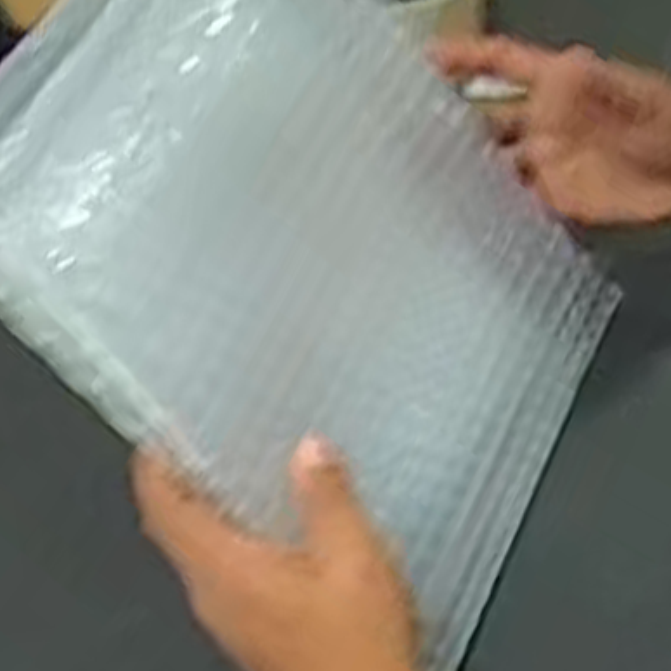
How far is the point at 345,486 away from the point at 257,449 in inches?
1.52

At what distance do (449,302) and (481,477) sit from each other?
0.240 ft

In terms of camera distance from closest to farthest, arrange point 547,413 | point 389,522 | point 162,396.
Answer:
point 162,396
point 389,522
point 547,413

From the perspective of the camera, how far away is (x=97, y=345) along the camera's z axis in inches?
16.74

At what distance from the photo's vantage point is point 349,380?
1.645 feet

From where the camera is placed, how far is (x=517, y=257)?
0.600m

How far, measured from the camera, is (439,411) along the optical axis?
0.527 m

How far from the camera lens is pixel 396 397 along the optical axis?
51.4 cm

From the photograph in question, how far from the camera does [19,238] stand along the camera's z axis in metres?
0.409

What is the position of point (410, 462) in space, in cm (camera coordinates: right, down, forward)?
(2.8, 4.8, 50.9)

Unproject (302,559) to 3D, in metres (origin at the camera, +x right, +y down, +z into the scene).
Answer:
(-0.011, 0.075, 0.454)

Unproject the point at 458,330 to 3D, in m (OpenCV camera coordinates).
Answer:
(0.050, -0.002, 0.551)

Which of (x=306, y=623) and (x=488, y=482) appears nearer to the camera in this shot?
(x=306, y=623)

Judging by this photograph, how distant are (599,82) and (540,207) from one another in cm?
6.8

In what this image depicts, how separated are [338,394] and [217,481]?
0.066 m

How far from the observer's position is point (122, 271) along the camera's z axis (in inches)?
16.94

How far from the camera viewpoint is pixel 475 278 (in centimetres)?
57.0

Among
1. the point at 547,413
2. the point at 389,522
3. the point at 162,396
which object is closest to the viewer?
the point at 162,396

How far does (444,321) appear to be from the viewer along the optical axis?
54.5cm

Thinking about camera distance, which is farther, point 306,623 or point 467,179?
point 467,179

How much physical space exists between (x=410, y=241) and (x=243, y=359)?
0.366ft

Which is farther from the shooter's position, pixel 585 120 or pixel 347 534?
pixel 585 120

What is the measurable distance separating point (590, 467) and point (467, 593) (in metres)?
0.129
